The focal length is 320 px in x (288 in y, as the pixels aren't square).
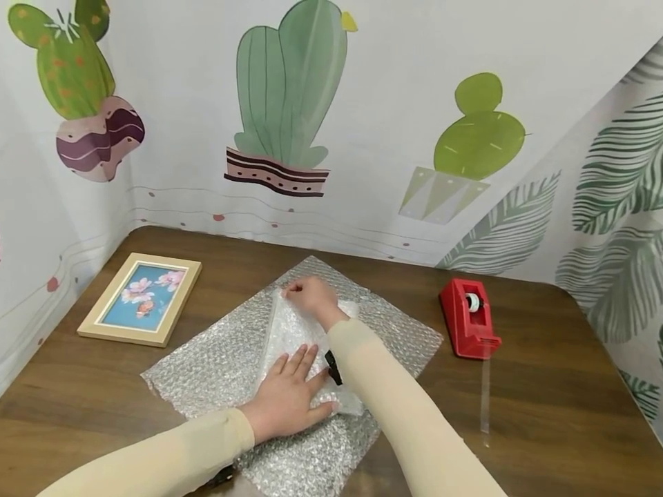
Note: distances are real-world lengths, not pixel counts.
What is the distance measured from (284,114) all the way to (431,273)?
0.47 m

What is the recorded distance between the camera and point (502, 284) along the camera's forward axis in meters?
0.71

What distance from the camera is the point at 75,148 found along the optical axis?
17.51 inches

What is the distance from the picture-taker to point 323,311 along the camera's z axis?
1.608ft

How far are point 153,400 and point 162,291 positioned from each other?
211mm

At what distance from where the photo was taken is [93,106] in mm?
423

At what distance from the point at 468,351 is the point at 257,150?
1.709 feet

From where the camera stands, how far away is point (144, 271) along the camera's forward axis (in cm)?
61.0

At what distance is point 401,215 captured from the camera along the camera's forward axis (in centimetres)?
63.3

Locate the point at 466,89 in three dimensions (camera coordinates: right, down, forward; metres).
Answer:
(0.175, -0.232, 0.442)

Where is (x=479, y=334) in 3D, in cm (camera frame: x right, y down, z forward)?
(24.9, 16.3, 57.3)

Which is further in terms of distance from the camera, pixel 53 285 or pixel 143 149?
pixel 143 149

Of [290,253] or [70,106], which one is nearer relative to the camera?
[70,106]

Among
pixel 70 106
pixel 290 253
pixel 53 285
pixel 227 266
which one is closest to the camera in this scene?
pixel 70 106

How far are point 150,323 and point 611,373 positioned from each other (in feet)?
2.70

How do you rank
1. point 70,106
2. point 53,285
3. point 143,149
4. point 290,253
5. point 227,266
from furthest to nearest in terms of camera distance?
point 290,253 > point 227,266 > point 143,149 > point 53,285 > point 70,106

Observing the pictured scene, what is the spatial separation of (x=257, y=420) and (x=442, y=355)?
35.0 centimetres

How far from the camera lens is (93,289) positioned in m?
0.57

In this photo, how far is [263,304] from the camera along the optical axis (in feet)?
2.00

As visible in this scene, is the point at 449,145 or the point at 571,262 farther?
the point at 571,262

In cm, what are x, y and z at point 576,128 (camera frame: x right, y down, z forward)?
(33.9, -18.6, 48.3)

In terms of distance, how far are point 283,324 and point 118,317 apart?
29.0cm

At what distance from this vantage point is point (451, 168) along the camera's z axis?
0.54 metres
